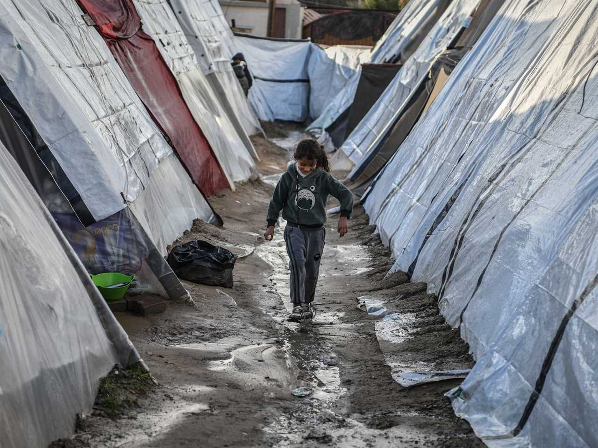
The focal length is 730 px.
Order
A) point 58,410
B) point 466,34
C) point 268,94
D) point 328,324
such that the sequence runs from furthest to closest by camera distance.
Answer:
1. point 268,94
2. point 466,34
3. point 328,324
4. point 58,410

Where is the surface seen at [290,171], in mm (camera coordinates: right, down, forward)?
(-71, -435, 6047)

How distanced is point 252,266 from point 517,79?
10.8 ft

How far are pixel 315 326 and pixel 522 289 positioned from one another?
209cm

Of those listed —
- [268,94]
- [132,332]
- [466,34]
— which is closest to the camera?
[132,332]

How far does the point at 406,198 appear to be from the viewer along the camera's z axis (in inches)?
329

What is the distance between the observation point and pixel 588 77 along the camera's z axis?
17.2ft

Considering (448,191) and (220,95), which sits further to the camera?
(220,95)

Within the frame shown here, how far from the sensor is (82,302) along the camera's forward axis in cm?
405

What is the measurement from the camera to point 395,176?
9.53 meters

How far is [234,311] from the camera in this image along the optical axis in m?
6.14

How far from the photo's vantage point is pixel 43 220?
4.18 m

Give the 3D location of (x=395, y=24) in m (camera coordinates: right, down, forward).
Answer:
(2.26, -4.69, 17.12)

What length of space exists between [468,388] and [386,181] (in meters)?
6.12

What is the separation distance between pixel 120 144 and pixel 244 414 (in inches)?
141

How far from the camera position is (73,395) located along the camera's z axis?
141 inches

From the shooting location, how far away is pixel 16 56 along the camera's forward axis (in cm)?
531

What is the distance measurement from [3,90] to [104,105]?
170cm

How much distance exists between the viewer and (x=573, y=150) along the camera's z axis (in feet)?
15.4

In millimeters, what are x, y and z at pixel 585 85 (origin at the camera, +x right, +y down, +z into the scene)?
(2044, -989, 5223)

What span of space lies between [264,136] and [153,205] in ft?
37.2

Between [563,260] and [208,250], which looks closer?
[563,260]

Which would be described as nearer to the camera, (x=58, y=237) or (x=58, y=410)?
(x=58, y=410)
